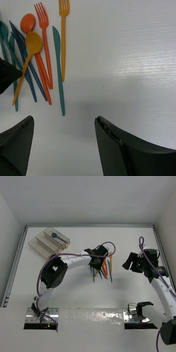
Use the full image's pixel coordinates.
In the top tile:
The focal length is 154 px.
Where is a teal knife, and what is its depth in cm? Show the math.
Position in the image: (58, 70)
Opposite edges: (55, 27), (65, 115)
Apparent size = sqrt((65 - 55)**2 + (115 - 27)**2) = 89 px
Physical size ~ 18.2 cm
Distance = focal length * physical size / apparent size = 154 * 18.2 / 89 = 31.5 cm
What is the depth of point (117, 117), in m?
0.285
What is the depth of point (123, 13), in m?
0.263
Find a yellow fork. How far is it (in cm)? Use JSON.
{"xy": [63, 39], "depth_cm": 30.7}
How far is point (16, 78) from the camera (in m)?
0.297
